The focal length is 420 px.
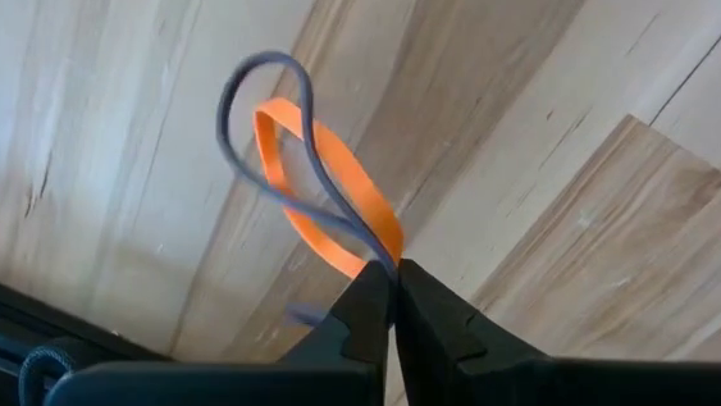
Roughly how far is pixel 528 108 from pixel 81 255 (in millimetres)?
175

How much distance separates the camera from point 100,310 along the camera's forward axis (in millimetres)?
176

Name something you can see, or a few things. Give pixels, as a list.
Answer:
- orange rubber band [361,192]

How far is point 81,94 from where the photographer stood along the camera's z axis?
0.136 meters

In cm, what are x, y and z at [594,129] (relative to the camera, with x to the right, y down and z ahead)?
(7.4, -2.3, 13.1)

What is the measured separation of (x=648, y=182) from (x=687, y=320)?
0.211ft

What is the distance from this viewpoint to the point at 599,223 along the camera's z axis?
144mm

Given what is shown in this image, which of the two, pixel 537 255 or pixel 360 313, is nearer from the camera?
pixel 360 313

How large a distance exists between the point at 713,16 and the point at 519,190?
0.069 m

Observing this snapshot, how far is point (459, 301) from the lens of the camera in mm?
79

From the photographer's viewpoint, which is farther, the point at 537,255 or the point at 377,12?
the point at 537,255

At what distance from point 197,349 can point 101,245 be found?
0.197ft

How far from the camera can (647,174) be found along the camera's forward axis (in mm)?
136

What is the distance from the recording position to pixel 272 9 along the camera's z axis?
12.2 centimetres

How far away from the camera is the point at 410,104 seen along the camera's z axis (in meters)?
0.131

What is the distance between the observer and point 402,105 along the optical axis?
0.131 m

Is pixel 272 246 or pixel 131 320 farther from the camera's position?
pixel 131 320

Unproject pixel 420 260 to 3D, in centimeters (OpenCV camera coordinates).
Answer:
(2.2, 2.1, 15.5)
